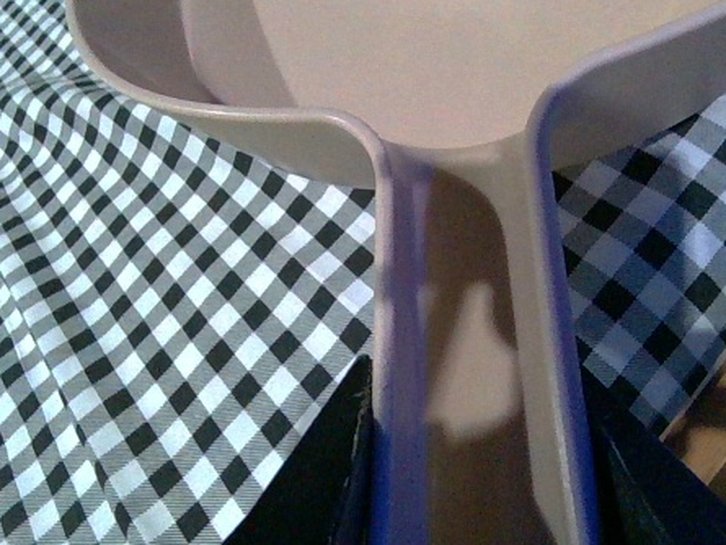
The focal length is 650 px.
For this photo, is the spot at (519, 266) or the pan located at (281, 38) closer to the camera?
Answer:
spot at (519, 266)
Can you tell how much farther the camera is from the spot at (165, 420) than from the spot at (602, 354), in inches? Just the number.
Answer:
2.0
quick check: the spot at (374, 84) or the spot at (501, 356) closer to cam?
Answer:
spot at (501, 356)
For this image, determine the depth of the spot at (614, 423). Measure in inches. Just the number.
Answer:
3.3
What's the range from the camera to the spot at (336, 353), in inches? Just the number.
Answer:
8.9
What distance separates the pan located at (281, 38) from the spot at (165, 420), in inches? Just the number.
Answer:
5.6
